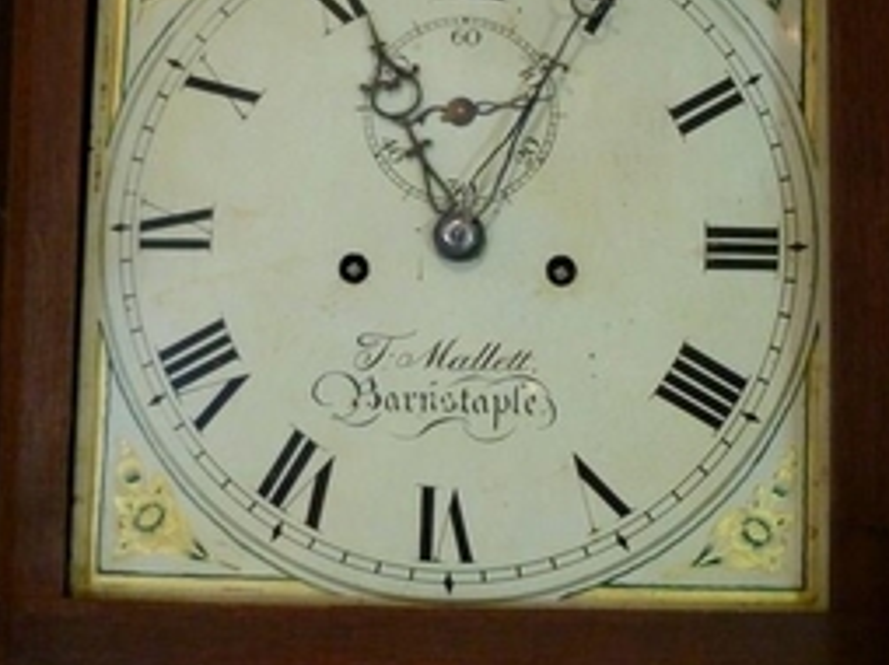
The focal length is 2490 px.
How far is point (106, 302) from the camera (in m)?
1.039
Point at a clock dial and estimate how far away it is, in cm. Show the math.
Position in the image: (456, 243)
Edges: (85, 460), (813, 26)
Apparent size = sqrt((813 - 85)^2 + (460 - 26)^2) = 848 px
True size ≈ 35.5 cm
Distance = focal length * true size / apparent size = 2490 * 35.5 / 848 = 104.2 cm
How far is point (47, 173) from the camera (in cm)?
103.5
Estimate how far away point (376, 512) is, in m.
1.032
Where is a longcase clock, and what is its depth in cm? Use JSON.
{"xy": [484, 253], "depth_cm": 104.2}
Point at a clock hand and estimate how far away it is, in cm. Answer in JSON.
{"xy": [547, 68], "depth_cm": 105.2}
